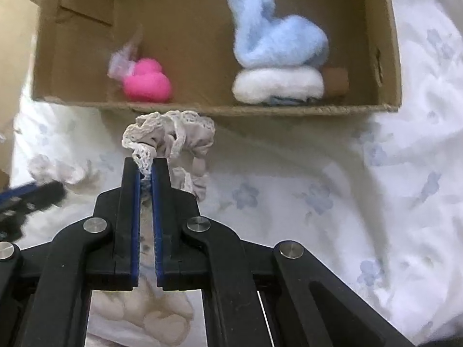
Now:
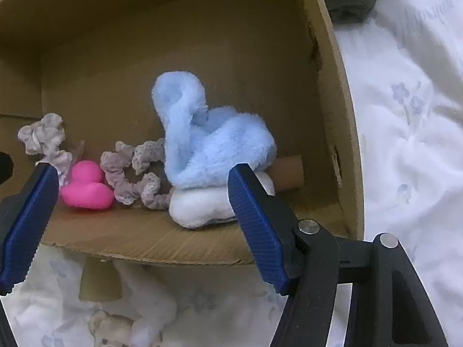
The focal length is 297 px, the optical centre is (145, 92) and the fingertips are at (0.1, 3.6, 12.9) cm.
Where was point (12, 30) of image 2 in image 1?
out of view
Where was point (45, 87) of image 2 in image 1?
out of view
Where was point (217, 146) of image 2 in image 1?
[282, 31]
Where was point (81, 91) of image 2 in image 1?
[153, 0]
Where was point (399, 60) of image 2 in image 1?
[435, 12]
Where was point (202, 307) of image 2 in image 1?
[245, 204]
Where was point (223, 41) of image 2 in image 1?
out of view
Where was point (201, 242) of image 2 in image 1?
[256, 115]
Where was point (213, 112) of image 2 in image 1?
[277, 14]
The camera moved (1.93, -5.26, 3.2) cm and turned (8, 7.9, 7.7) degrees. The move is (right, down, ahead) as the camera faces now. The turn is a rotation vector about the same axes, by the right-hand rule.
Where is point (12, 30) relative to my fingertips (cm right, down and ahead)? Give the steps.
Match in image 1: out of view, so can't triangulate
Estimated depth: about 26.6 cm
Right of the camera: about -13.1 cm
Down from the camera: about -6.1 cm
Offset = (right, down, depth) - fingertips = (-13.1, -6.1, 26.6) - (0.1, 3.6, 12.9) = (-13.2, -9.7, 13.7) cm
Would the fingertips close on that exact spot? no
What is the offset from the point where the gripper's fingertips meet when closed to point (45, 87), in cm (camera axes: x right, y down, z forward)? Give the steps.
Match in image 1: out of view, so can't triangulate
Estimated depth: about 32.2 cm
Right of the camera: about -11.3 cm
Down from the camera: about -0.5 cm
Offset = (right, down, depth) - fingertips = (-11.3, -0.5, 32.2) - (0.1, 3.6, 12.9) = (-11.4, -4.1, 19.3) cm
Would the fingertips close on that exact spot? no
